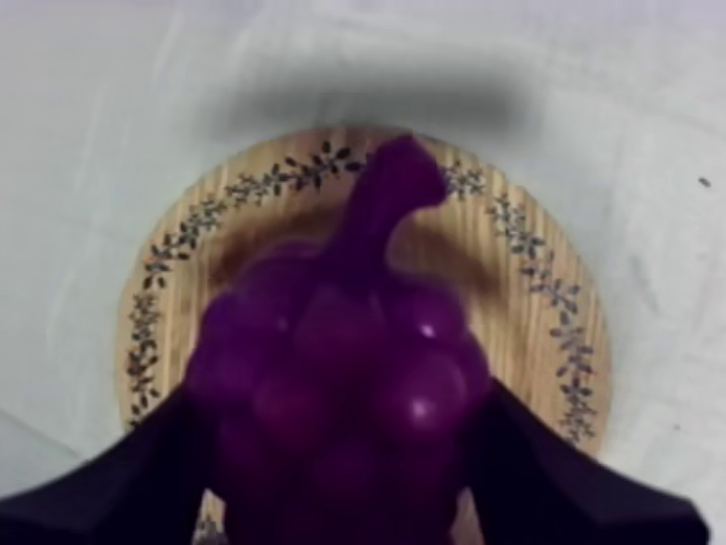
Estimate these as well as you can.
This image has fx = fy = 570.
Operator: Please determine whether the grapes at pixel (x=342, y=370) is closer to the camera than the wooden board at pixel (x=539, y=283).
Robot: Yes.
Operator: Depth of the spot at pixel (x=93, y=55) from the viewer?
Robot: ~0.35 m.
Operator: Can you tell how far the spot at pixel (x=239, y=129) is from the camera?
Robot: ~0.33 m.
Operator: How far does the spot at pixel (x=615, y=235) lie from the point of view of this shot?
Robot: ~0.30 m.
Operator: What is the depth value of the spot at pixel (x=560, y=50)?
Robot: ~0.30 m.
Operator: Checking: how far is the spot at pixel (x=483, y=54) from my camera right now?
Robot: ~0.31 m.
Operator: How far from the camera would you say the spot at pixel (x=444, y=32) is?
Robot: ~0.31 m.
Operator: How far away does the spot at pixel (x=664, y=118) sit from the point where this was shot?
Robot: ~0.29 m.
